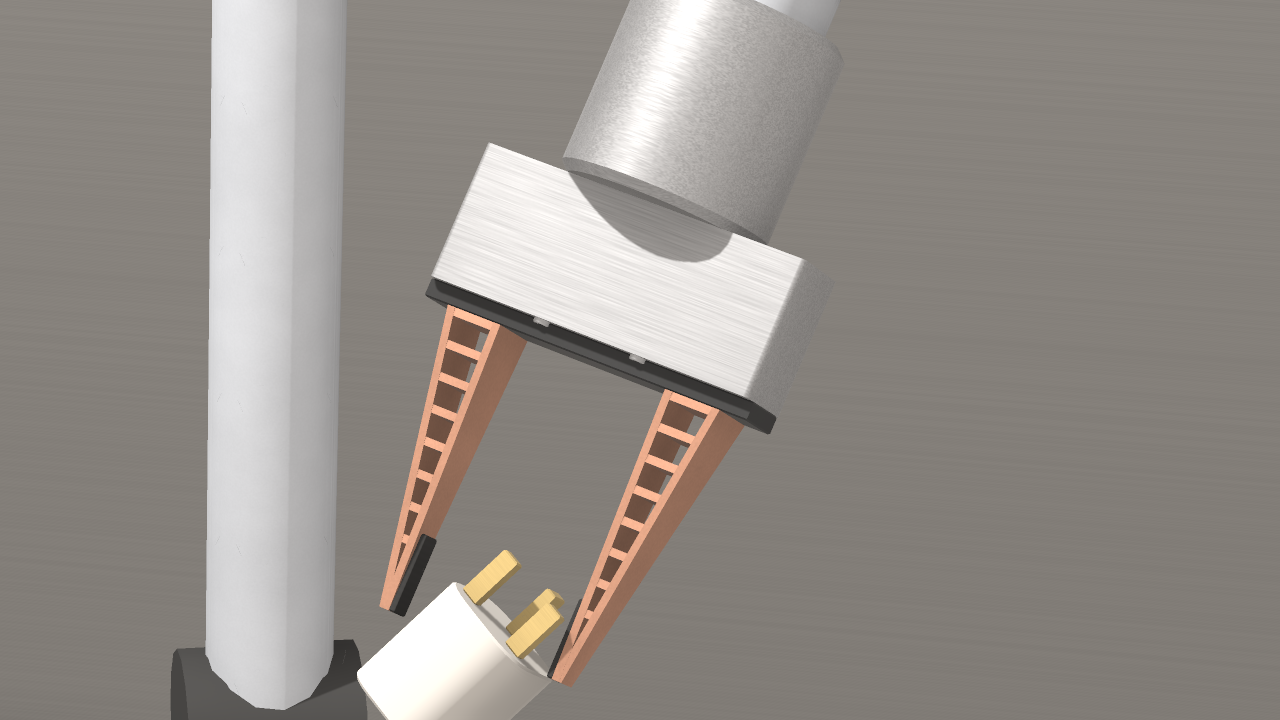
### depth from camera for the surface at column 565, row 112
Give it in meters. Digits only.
2.39

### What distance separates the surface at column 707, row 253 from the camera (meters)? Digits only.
1.54

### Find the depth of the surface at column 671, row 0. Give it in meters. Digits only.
1.54

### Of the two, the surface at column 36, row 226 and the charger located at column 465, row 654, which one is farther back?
surface at column 36, row 226

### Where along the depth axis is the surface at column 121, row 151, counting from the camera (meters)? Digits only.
2.45

